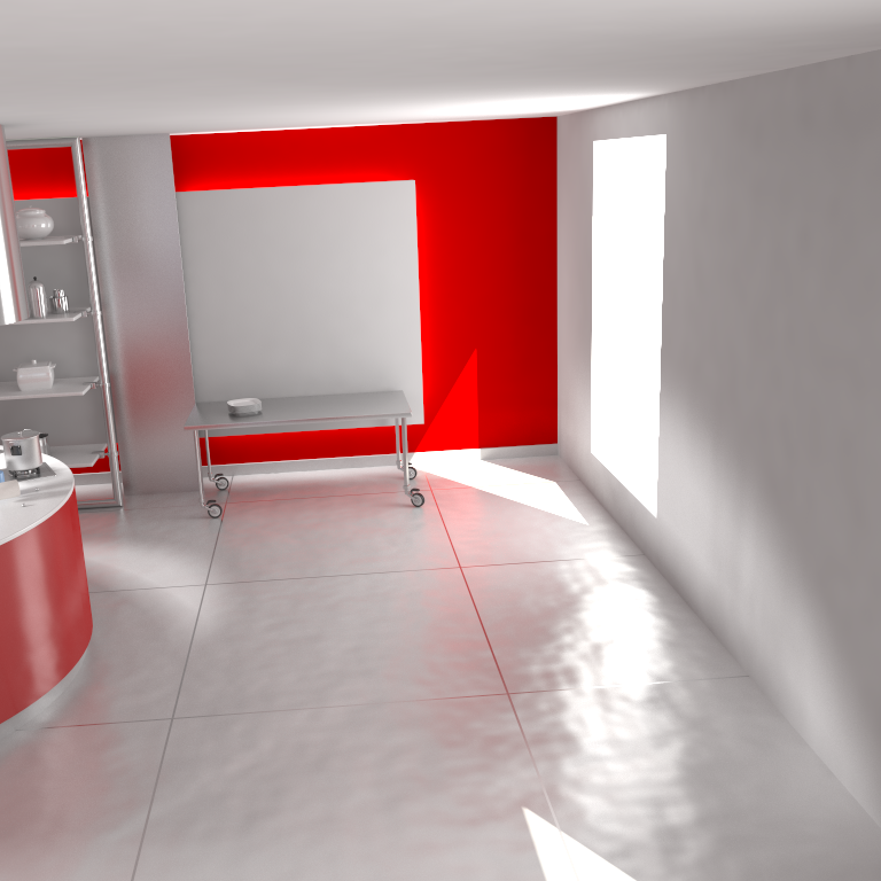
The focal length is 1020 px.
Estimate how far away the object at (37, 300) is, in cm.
688.7
